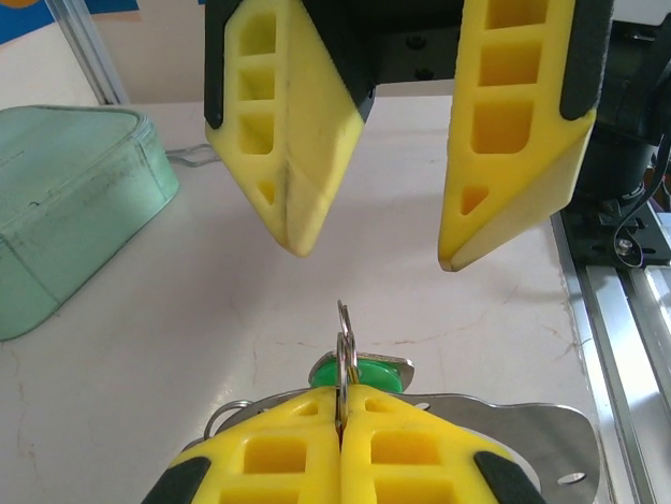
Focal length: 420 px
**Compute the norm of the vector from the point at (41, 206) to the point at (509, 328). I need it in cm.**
I get 38.0cm.

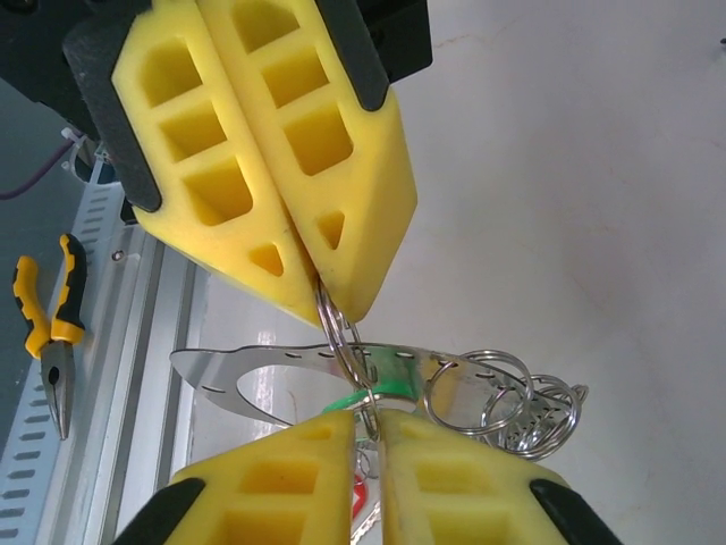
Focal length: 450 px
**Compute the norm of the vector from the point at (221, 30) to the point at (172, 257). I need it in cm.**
I get 29.3cm.

